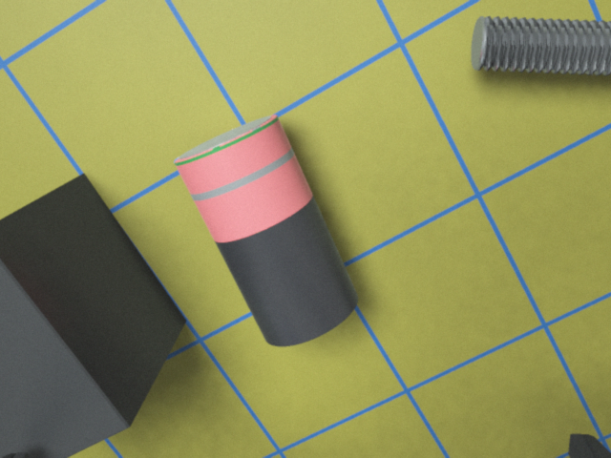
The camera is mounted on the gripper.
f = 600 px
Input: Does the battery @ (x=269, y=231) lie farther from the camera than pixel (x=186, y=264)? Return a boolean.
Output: False
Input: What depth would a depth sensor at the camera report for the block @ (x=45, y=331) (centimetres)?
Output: Approximately 11.8 cm
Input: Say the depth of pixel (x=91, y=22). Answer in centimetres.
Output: Approximately 14.6 cm
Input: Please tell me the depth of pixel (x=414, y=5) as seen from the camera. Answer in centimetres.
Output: Approximately 14.0 cm
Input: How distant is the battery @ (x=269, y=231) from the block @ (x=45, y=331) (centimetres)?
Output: Approximately 4.9 cm
